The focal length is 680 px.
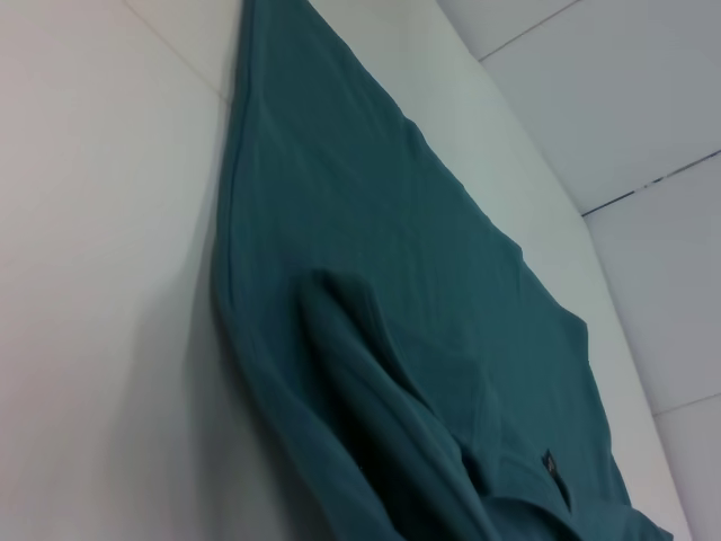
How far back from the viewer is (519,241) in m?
0.732

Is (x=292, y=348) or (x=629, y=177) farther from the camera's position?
(x=629, y=177)

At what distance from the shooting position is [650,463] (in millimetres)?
826

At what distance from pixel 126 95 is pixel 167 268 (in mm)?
75

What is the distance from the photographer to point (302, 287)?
0.314 meters

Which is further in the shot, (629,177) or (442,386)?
(629,177)

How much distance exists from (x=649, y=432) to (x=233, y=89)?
773 millimetres

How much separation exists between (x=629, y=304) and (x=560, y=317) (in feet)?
1.360

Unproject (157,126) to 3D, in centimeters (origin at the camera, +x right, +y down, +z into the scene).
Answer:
(-7.9, -6.0, 28.0)

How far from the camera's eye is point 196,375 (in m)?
0.238

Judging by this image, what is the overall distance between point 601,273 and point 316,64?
0.813 m

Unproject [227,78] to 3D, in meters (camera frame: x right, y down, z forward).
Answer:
(-0.064, -0.099, 0.347)

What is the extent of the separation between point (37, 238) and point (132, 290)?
0.035 metres

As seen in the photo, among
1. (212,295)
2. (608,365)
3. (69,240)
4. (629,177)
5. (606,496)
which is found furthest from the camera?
(629,177)

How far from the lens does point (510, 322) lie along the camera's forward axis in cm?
57.9

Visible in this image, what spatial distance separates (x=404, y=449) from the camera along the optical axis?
26.8cm

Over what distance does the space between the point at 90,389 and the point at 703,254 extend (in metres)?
1.050

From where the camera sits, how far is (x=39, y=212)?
0.692ft

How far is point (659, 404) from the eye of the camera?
97.7 centimetres

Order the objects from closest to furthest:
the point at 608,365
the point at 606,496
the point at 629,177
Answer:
the point at 606,496, the point at 608,365, the point at 629,177

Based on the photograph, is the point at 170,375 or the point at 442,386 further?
the point at 442,386

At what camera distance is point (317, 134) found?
1.331ft

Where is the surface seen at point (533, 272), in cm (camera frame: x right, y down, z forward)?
(19.1, -0.4, 73.1)
